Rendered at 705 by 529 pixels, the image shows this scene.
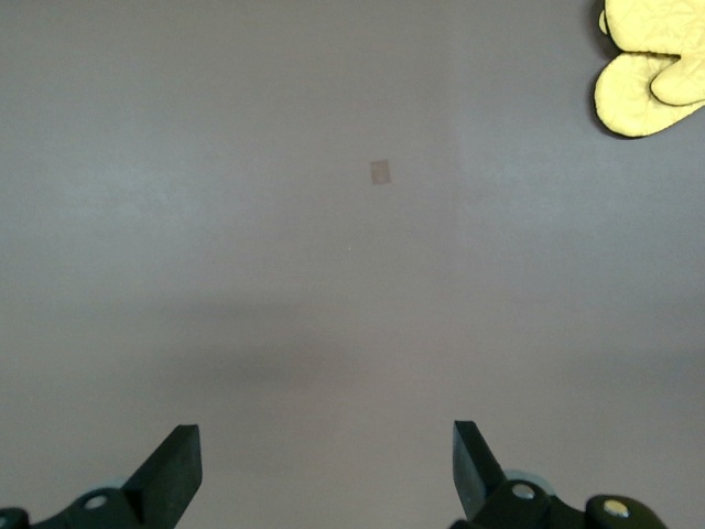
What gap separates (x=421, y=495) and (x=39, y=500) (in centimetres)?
55.9

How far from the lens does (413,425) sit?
1.851ft

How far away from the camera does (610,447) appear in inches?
21.38

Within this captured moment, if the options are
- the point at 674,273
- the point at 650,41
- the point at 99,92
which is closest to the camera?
the point at 650,41

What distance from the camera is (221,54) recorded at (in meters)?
0.545

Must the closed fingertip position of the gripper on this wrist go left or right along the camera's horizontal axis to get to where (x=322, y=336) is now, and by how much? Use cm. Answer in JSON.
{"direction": "left", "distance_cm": 3.4}

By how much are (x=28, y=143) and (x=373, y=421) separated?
1.981ft

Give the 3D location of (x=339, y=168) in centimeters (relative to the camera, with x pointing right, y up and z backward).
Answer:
(-2.1, 12.9, -54.3)

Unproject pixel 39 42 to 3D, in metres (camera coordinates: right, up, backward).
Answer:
(-0.422, 0.302, -0.565)

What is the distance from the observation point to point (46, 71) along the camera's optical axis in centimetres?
56.8

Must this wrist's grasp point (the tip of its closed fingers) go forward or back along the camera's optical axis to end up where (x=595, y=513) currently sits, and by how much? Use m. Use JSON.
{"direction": "back", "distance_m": 0.070}

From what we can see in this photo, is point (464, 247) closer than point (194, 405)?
Yes

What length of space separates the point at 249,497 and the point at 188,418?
14.0 centimetres

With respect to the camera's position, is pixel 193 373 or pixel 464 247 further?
pixel 193 373

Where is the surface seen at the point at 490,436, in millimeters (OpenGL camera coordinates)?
(176, -220, -556)

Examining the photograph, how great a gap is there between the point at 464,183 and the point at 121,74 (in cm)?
47.0

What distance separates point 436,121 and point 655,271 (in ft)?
1.071

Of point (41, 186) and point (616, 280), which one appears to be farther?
point (41, 186)

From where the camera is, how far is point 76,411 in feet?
1.996

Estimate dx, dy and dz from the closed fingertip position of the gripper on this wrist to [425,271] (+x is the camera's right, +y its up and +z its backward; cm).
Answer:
(9.9, 5.9, -38.0)

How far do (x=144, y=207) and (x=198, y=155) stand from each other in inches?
4.05

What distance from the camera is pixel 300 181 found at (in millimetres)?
549

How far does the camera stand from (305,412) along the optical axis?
576 mm

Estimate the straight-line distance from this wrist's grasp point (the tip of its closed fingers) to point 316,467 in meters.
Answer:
0.469

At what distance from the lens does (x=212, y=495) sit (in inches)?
23.63

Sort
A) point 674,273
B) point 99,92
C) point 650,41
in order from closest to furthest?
point 650,41 < point 674,273 < point 99,92

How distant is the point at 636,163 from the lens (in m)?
0.511
